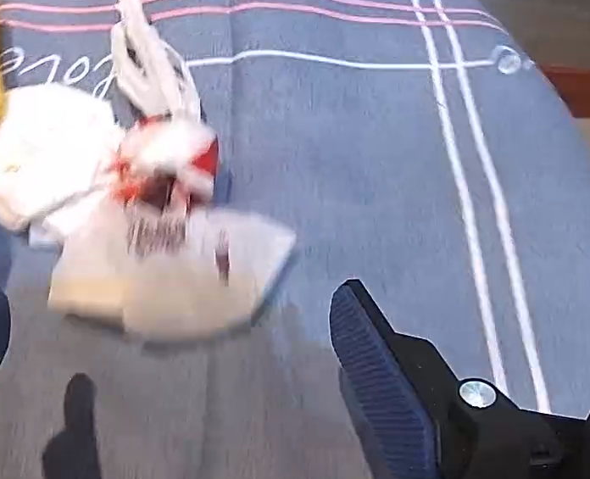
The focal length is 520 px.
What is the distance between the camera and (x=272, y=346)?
160mm

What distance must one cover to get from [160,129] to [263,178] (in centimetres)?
4.3

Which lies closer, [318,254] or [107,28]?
[318,254]

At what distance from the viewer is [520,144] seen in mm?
214

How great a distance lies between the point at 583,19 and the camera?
1.20m

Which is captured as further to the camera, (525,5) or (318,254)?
(525,5)

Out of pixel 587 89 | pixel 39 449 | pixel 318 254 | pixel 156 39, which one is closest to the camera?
pixel 39 449

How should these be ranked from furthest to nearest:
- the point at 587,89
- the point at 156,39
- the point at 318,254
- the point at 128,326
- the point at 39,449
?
1. the point at 587,89
2. the point at 156,39
3. the point at 318,254
4. the point at 128,326
5. the point at 39,449

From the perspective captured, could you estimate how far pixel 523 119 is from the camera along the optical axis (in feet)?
0.73

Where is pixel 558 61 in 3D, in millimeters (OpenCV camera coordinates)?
(647, -380, 1078)

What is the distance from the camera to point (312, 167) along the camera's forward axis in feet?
0.66

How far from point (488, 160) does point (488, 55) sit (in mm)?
71

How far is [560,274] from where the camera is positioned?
0.592 ft

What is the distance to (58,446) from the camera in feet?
0.44

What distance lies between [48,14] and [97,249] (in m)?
0.16

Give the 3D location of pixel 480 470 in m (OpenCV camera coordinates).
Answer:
(0.028, 0.034, 0.067)

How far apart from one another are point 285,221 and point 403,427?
0.11 m

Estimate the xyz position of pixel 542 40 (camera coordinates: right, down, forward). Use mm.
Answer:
(631, -445, 1114)

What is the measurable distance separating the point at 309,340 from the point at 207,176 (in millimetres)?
65

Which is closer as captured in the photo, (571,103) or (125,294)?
(125,294)

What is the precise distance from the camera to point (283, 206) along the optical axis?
0.19 metres

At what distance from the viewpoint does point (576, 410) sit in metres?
0.15

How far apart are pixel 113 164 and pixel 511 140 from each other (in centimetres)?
17.0
